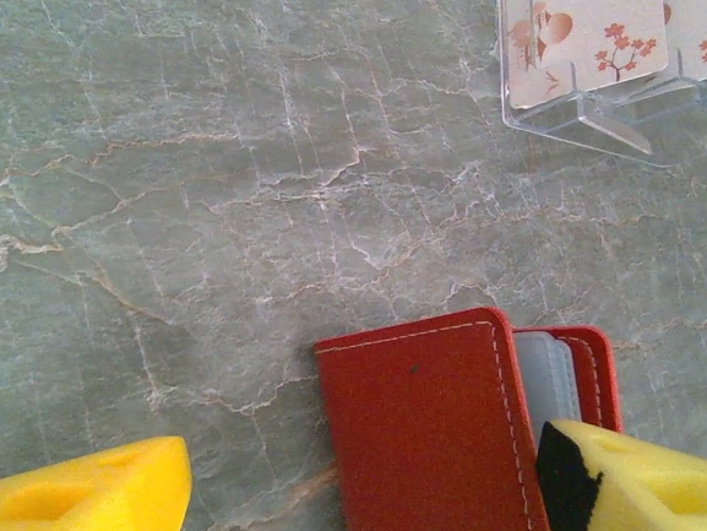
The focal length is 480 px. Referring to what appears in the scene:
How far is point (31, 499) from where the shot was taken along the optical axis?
71 mm

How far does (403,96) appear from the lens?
17.8 cm

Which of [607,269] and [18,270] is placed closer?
[18,270]

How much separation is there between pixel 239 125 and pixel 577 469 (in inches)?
5.07

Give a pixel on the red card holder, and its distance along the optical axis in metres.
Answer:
(417, 445), 0.118 metres

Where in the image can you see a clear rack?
(594, 113)

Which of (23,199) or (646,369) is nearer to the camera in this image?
(23,199)

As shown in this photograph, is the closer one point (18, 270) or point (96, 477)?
point (96, 477)

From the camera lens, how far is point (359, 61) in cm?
17.2

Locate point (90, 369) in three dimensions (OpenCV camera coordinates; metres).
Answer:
(-0.069, 0.027, 0.125)

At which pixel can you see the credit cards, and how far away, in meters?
[583, 28], 0.181 meters

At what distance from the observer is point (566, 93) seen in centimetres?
18.1

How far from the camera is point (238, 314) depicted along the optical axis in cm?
14.3

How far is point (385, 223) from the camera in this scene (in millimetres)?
167

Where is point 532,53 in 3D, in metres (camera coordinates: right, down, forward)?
(0.072, -0.085, 0.193)

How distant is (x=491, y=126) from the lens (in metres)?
0.193

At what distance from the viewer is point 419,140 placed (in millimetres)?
178

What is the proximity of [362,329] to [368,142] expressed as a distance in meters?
0.065

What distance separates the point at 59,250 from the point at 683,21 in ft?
0.710

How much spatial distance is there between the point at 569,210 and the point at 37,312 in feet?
0.638
